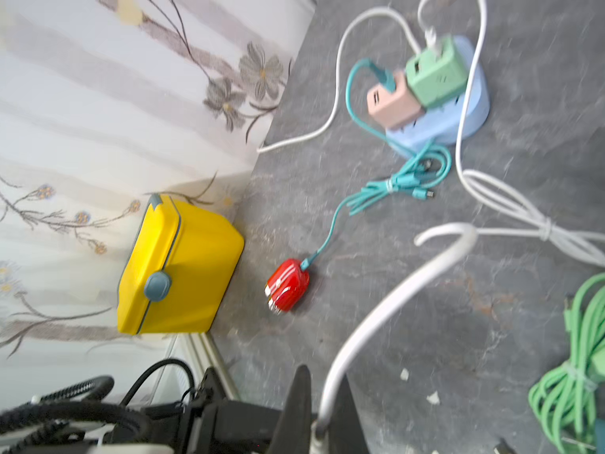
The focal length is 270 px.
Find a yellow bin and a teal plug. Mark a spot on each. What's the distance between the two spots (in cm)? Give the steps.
Yellow bin: at (190, 245), depth ≈ 46.3 cm
Teal plug: at (435, 73), depth ≈ 22.5 cm
Gap across the image ≈ 35.0 cm
Depth gap = 46.3 − 22.5 = 23.8 cm
Straight-line distance = √(gap across the image² + depth gap²) = √(35.0² + 23.8²) = 42.3 cm
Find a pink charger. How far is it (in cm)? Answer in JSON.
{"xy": [396, 107], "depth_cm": 25.4}
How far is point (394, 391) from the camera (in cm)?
25.5
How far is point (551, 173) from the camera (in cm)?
20.9
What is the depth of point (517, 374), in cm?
19.5
